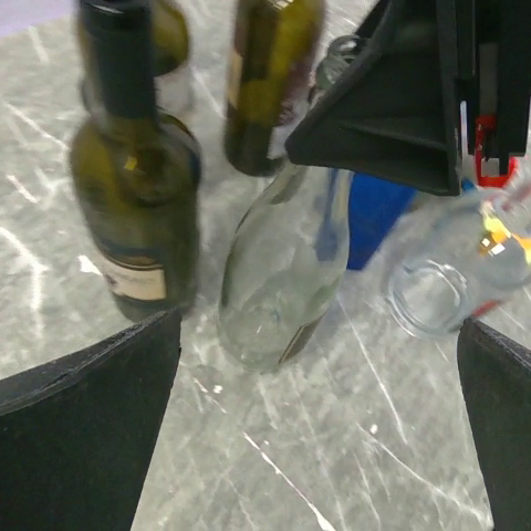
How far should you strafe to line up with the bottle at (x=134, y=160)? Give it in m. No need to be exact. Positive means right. -0.10
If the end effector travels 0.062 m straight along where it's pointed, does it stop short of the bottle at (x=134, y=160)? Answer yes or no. Yes.
